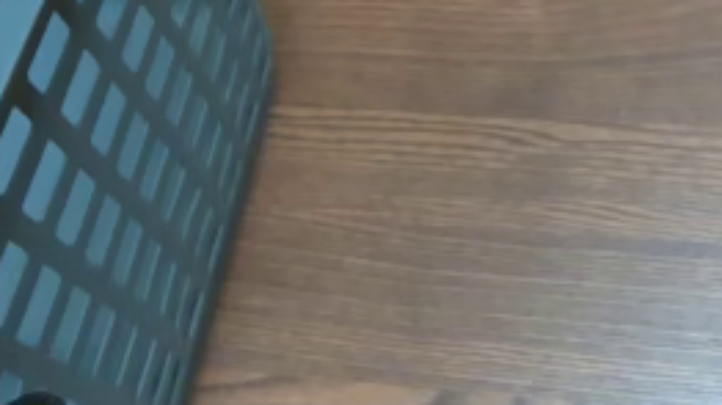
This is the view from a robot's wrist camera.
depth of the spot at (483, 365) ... 18.7 inches
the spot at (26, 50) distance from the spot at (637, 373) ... 12.7 inches
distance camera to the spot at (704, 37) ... 20.3 inches
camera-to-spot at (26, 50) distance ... 11.0 inches
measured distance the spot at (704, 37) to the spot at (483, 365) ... 9.4 inches
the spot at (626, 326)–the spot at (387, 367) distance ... 5.1 inches
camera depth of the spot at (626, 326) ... 18.2 inches
